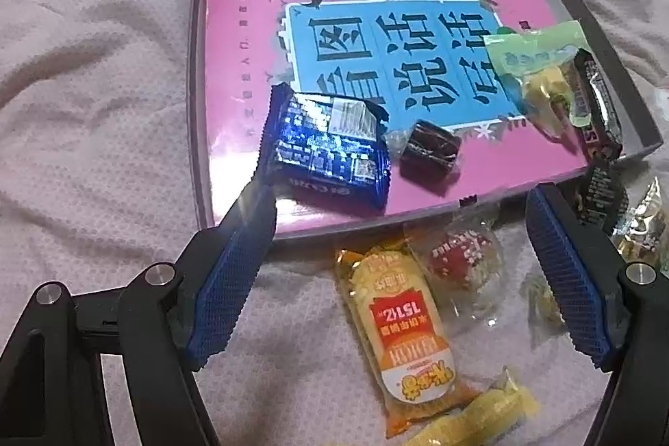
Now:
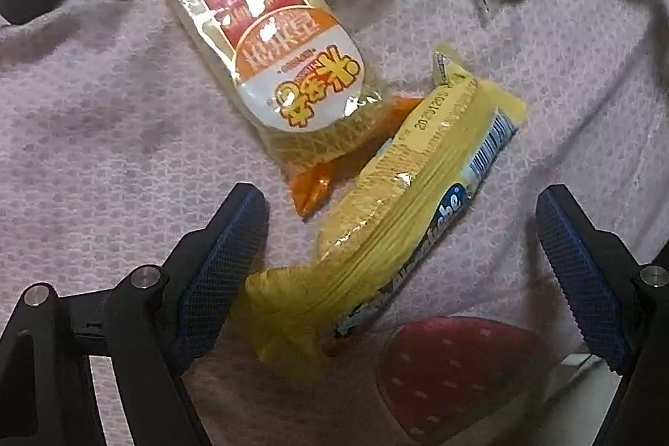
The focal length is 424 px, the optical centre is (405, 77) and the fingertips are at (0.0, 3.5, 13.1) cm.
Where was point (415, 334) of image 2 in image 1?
out of view
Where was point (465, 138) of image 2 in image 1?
[498, 426]
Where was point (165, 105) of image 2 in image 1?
[320, 353]
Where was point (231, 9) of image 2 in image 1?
[388, 324]
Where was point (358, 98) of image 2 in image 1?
[446, 390]
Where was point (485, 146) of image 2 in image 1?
[506, 429]
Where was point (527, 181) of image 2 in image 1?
out of view
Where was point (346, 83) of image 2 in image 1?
[443, 382]
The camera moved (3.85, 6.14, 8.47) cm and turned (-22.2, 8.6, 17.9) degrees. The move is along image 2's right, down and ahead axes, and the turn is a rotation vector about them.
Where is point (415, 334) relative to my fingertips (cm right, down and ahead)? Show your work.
Match in image 1: out of view, so can't triangulate
Depth ≈ 11.3 cm
Right of the camera ≈ 0.3 cm
Down from the camera ≈ 7.9 cm
Offset = (right, down, depth) − fingertips = (0.3, 7.9, 11.3) − (0.0, 3.5, 13.1) = (0.3, 4.4, -1.8) cm
If I closed now, would that point be between the fingertips? no
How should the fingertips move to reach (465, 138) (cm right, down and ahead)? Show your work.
Match in image 1: (498, 426)
Lens distortion: too large to triangulate
Depth ≈ 11.4 cm
Right of the camera = (x − centre x) × depth / focal length = (465 − 405) × 11.4 / 424 = 1.6 cm
Down from the camera = (y − centre y) × depth / focal length = (138 − 77) × 11.4 / 424 = 1.6 cm
Offset = (right, down, depth) − fingertips = (1.6, 1.6, 11.4) − (0.0, 3.5, 13.1) = (1.6, -1.9, -1.7) cm
If I closed now, would that point be between the fingertips? no
